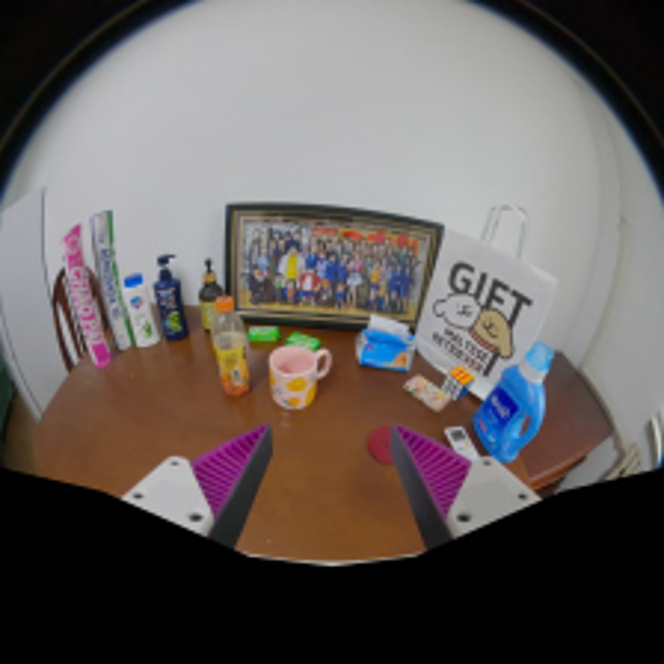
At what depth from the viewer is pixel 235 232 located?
64.9 centimetres

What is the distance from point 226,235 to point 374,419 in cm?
59.9

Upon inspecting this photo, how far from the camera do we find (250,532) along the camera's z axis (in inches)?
10.81

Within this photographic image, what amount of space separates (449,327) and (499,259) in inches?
8.68

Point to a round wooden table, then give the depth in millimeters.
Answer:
[164, 446], 368 millimeters

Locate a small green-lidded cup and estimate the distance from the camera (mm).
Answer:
[265,336], 688 mm

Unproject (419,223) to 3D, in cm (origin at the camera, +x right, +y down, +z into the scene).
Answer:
(24.3, -30.2, 66.2)

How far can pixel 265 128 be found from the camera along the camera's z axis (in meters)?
0.560

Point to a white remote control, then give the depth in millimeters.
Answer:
(455, 440), 449 millimeters

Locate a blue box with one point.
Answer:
[386, 348]

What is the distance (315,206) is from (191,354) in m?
0.508

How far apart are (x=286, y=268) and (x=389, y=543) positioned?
69.0cm

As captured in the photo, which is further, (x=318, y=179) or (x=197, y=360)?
(x=318, y=179)

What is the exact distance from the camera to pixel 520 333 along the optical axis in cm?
45.5

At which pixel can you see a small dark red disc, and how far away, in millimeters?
[380, 443], 447 millimeters

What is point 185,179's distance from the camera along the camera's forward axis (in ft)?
1.977

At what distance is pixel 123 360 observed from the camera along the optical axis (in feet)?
1.754

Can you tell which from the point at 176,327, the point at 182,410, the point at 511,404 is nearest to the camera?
the point at 511,404

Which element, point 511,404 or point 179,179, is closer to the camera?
point 511,404

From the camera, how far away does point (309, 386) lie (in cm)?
49.1

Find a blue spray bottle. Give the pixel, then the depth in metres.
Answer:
(517,404), 0.377 metres

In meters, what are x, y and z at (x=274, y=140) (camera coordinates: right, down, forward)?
(-0.172, -0.549, 0.584)

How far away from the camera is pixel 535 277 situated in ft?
1.295
